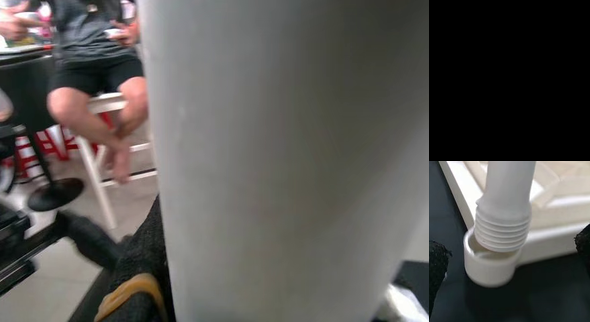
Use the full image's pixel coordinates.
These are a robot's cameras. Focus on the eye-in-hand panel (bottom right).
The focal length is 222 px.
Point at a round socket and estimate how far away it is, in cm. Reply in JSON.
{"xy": [486, 264], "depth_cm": 18.9}
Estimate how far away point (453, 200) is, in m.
0.327
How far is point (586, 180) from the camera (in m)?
0.361
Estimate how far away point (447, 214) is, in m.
0.298
